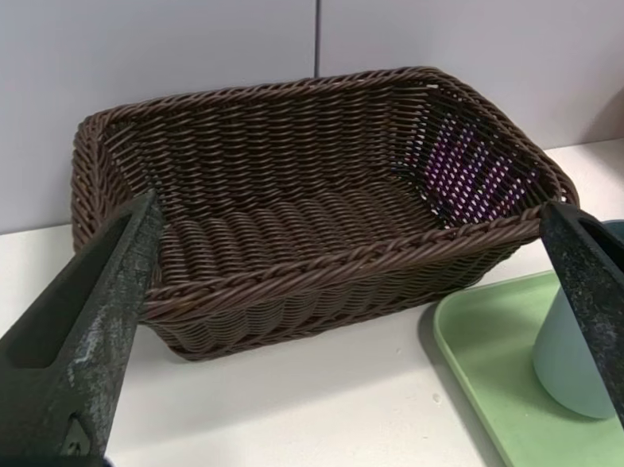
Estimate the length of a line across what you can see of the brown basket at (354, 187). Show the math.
Physical size ≈ 18.9 cm
Edge pixels: (297, 81), (346, 324)
Size in pixels = √((346 − 297)² + (324 − 81)²) = 248 px
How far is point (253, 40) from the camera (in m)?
0.38
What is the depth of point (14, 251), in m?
0.41
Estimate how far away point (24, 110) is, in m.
0.36
